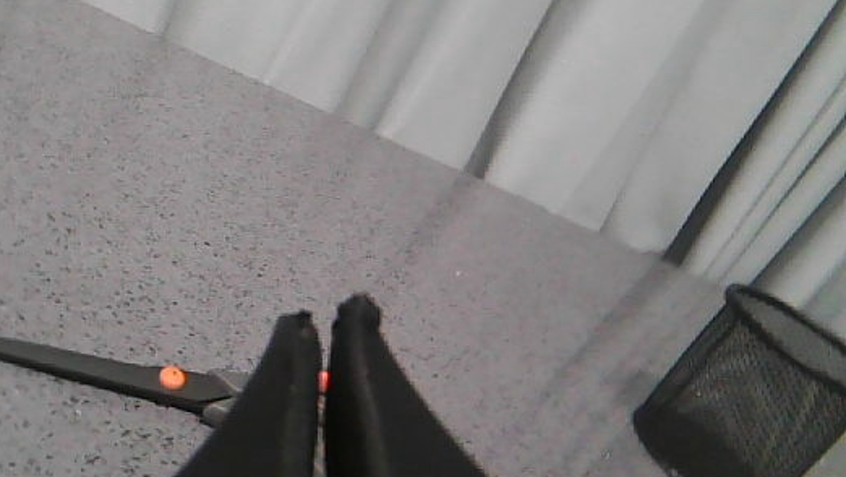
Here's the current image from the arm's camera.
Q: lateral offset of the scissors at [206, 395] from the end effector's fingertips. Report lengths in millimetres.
44 millimetres left.
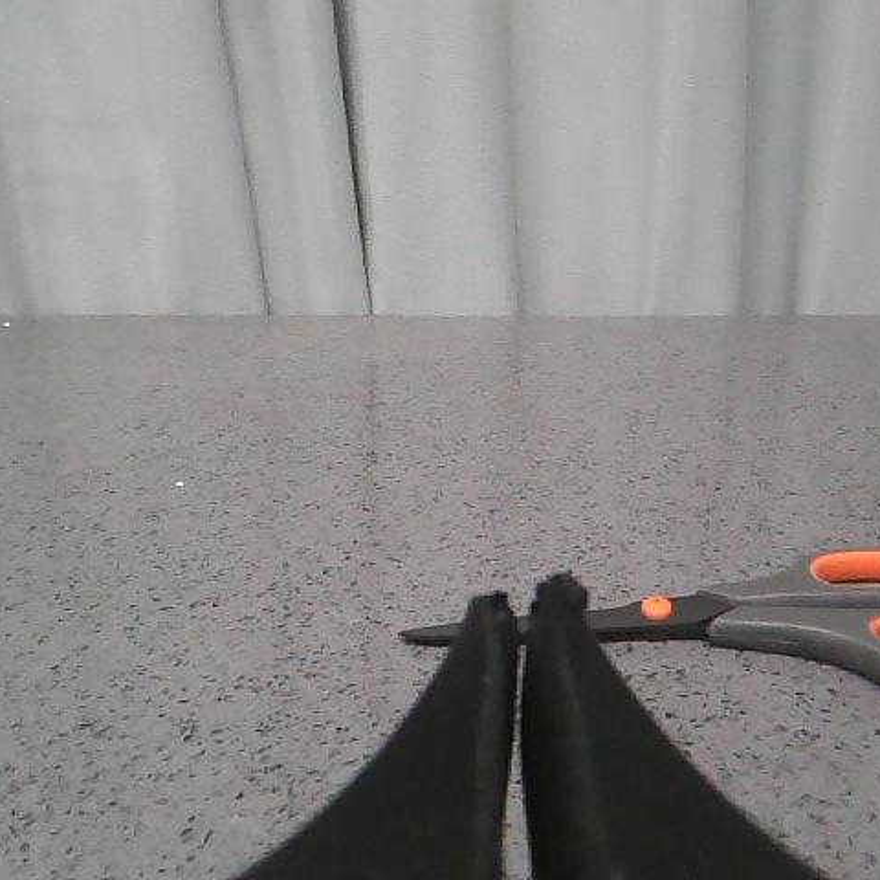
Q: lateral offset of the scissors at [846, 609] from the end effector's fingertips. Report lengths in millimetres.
103 millimetres right.
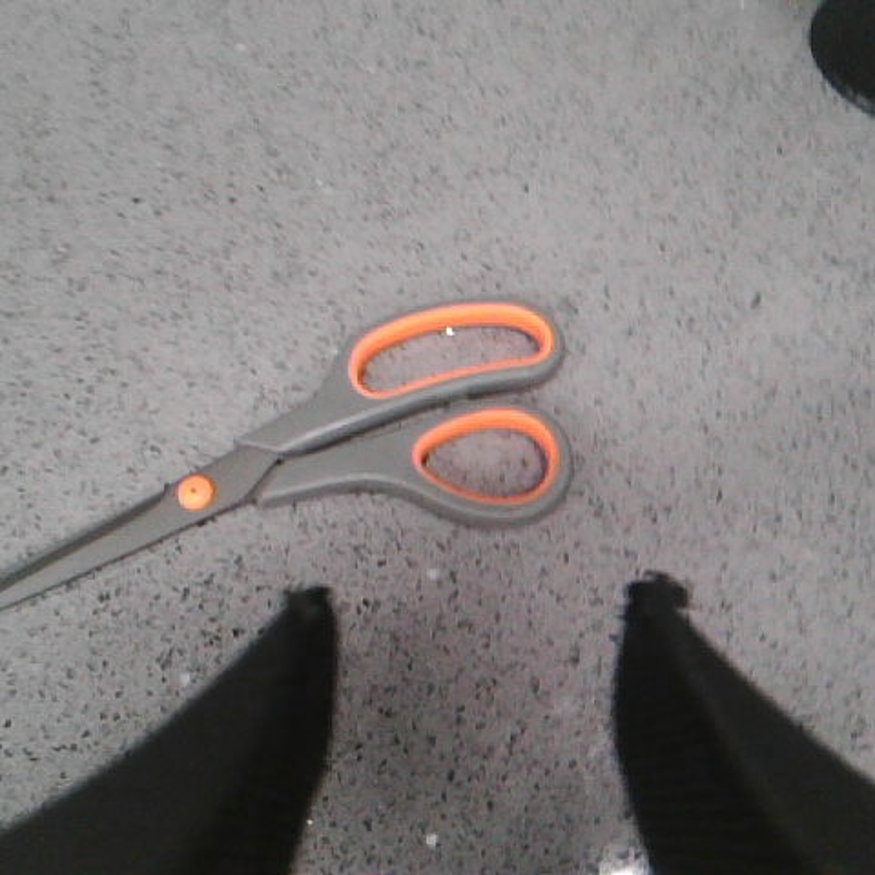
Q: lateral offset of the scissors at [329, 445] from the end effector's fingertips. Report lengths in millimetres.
44 millimetres left.
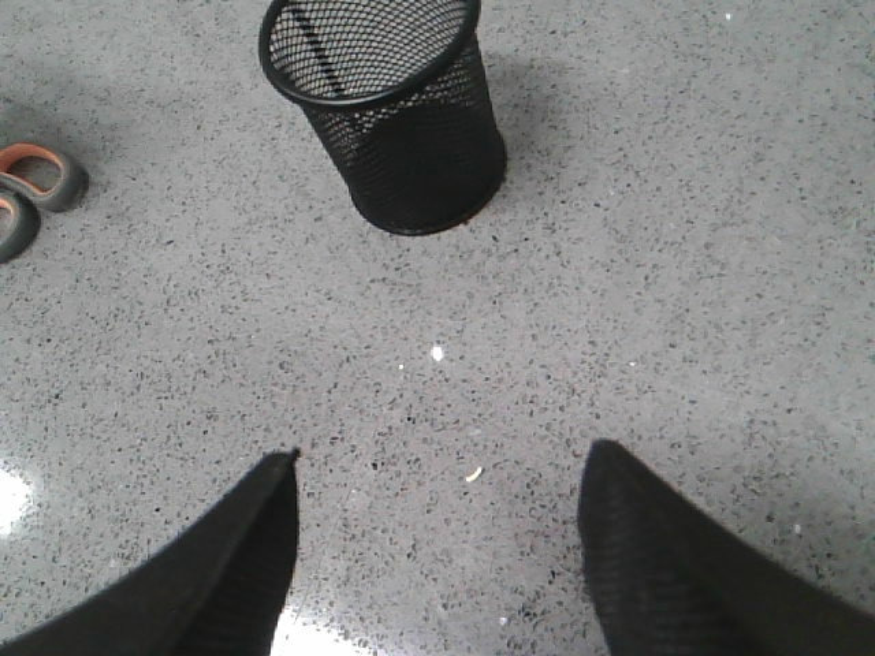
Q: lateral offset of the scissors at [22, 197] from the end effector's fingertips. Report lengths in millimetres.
238 millimetres left.
